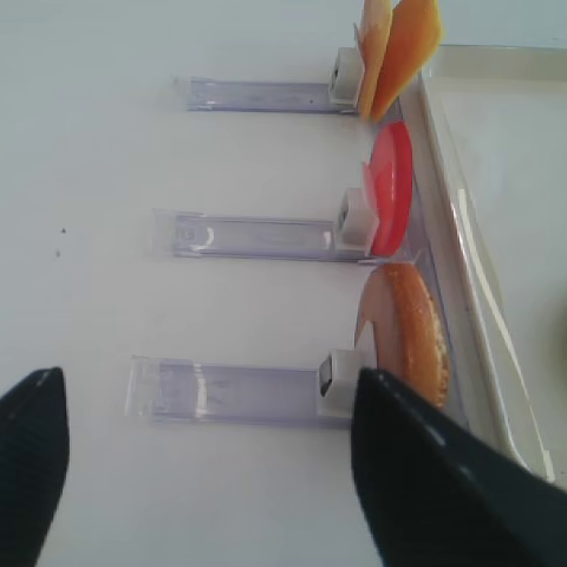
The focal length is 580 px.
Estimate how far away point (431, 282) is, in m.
0.375
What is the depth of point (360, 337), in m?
0.304
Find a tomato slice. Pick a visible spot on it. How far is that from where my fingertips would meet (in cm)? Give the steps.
Where the fingertips would meet: at (210, 390), depth ≈ 12.1 cm
Tomato slice: at (389, 165), depth ≈ 35.0 cm
Ahead = object depth - fingertip depth = 35.0 - 12.1 = 22.9 cm
Right of the fingertips ≈ 11.0 cm
Down from the fingertips ≈ -8.3 cm
Straight-line distance = √(ahead² + right² + down²) = √(22.9² + 11.0² + (-8.3)²) = 26.7 cm
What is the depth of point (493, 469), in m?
0.080
